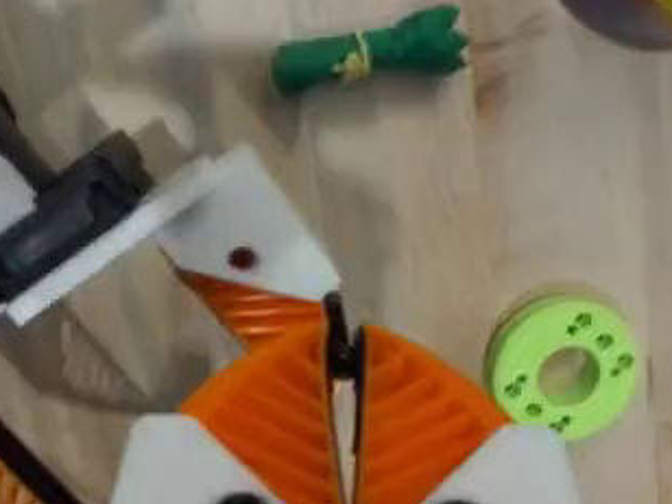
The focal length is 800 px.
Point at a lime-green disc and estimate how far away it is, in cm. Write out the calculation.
Pixel: (570, 328)
Endpoints: (494, 337), (633, 388)
Apparent size = √((633 - 494)² + (388 - 337)²) = 148 px
Real size ≈ 9.0 cm
Distance from the camera = focal length · real size / apparent size = 800 · 9.0 / 148 = 48.6 cm
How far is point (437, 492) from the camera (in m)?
0.147
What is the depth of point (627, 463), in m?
0.508
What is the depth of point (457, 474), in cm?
15.1
